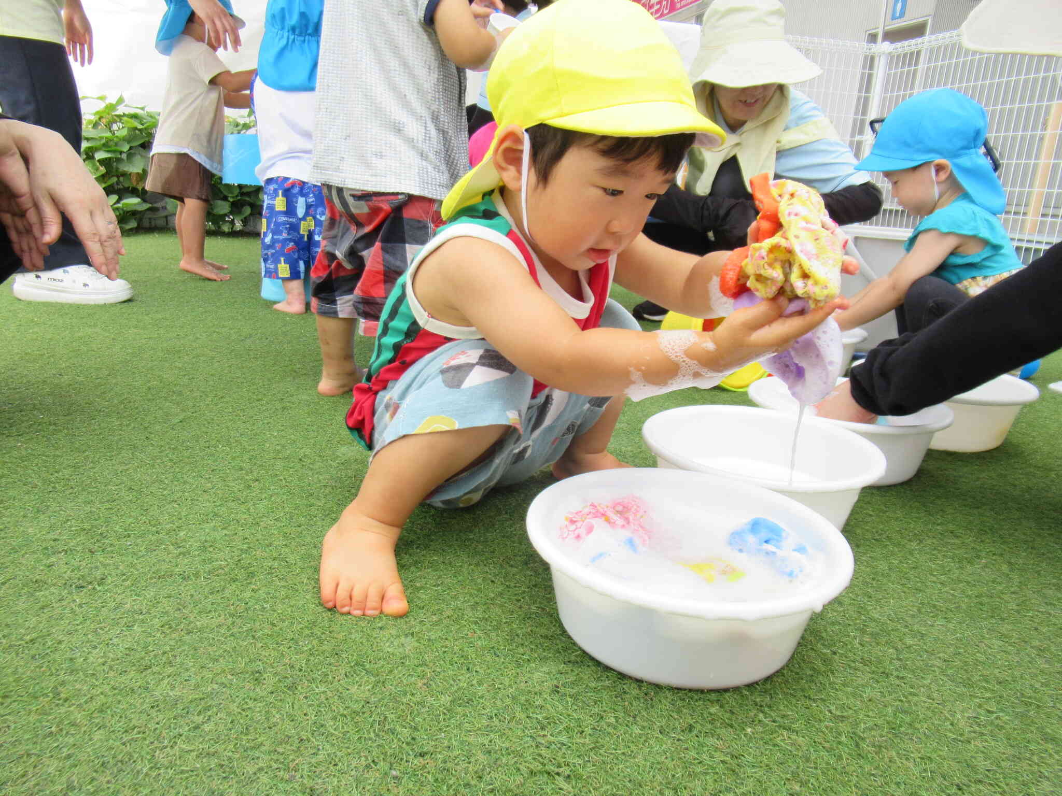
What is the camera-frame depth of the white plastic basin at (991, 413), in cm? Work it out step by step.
Edge pixels: (930, 443), (1039, 394)
Real size parallel to the image plane: about 27.4 cm
Size in pixels = sqrt((1039 - 930)^2 + (443 - 394)^2) = 120 px
Focal length: about 690 px
Distance from the camera = focal length * real size / size in pixels = 690 * 27.4 / 120 = 157.6 cm
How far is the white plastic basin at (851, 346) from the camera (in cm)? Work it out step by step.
Edge pixels: (866, 331), (839, 374)
Real size parallel to the image plane: about 15.8 cm
Size in pixels = sqrt((866 - 839)^2 + (374 - 331)^2) = 51 px
Distance from the camera = focal length * real size / size in pixels = 690 * 15.8 / 51 = 213.8 cm
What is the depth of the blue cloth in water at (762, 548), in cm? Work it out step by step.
Edge pixels: (731, 531), (803, 570)
Real size parallel to the image plane: about 11.1 cm
Size in pixels = sqrt((803 - 731)^2 + (570 - 531)^2) = 82 px
Distance from the camera = focal length * real size / size in pixels = 690 * 11.1 / 82 = 93.4 cm
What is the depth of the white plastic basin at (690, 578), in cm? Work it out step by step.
Edge pixels: (528, 509), (850, 582)
Real size parallel to the image plane: about 36.5 cm
Size in pixels = sqrt((850 - 528)^2 + (582 - 509)^2) = 330 px
Distance from the camera = focal length * real size / size in pixels = 690 * 36.5 / 330 = 76.3 cm
